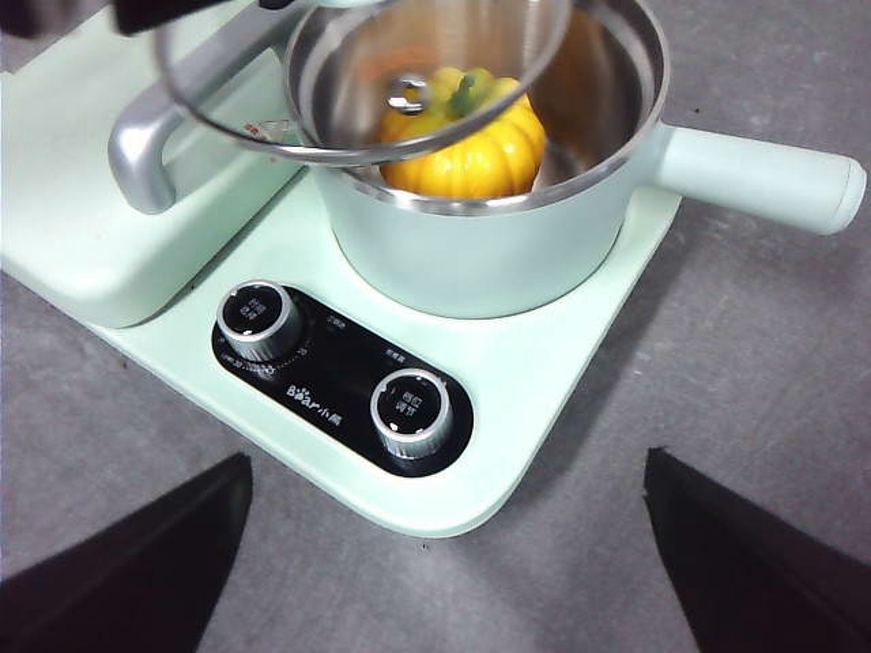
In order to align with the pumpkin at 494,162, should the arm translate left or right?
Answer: Right, that's it.
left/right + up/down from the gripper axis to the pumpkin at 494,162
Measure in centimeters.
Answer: It's 2 centimeters right and 4 centimeters up.
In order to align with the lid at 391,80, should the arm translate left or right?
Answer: Left, that's it.
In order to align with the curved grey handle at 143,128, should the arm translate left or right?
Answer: Left, that's it.
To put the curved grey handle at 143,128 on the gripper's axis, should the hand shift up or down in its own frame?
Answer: You'd move up.
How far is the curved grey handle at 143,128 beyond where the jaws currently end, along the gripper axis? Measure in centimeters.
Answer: Roughly 18 centimeters.
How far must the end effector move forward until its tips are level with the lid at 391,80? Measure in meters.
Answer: That'd be 0.22 meters.
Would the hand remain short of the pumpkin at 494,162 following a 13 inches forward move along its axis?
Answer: no
